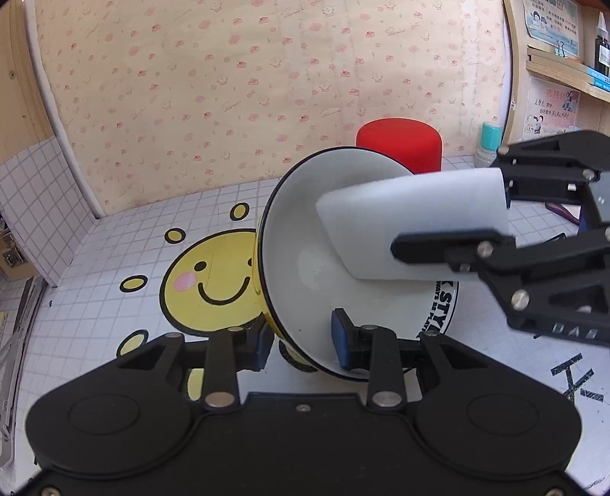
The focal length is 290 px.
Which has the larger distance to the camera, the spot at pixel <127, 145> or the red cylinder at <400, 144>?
the spot at pixel <127, 145>
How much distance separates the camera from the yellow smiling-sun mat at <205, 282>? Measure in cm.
22.1 cm
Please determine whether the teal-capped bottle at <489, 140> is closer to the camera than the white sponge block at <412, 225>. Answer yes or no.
no
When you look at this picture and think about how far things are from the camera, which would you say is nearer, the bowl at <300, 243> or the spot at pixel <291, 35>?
the bowl at <300, 243>
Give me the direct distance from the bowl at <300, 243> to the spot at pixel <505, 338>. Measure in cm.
14.8 cm
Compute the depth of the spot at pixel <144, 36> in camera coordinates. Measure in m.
0.194 m
